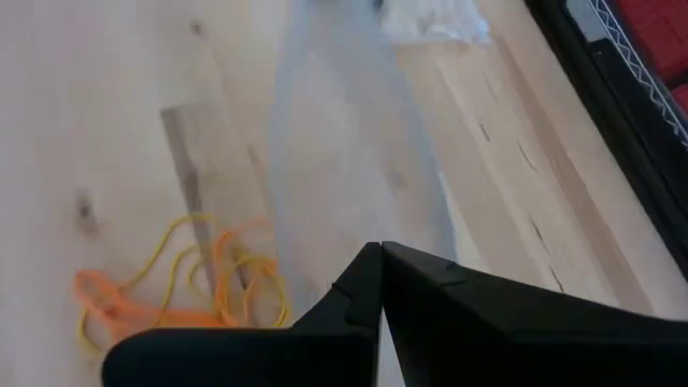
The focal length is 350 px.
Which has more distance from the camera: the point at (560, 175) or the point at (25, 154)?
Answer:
the point at (560, 175)
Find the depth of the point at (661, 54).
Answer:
around 93.8 centimetres
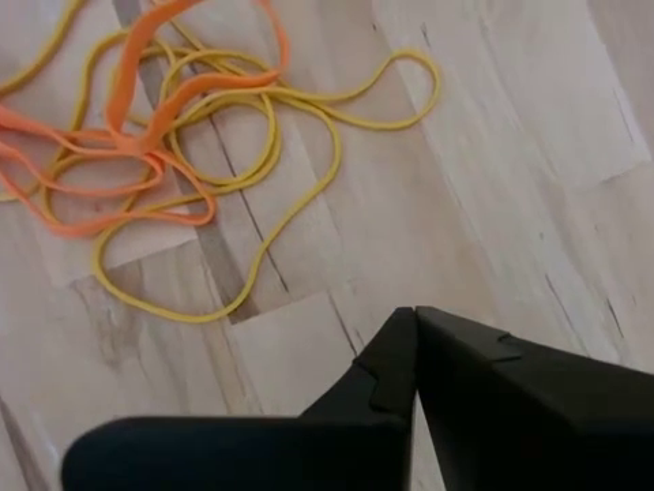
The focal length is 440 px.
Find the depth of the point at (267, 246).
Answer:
around 15.1 centimetres
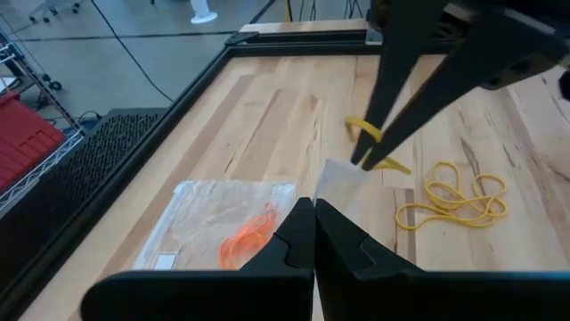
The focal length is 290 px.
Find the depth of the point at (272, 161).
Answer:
around 37.8 centimetres
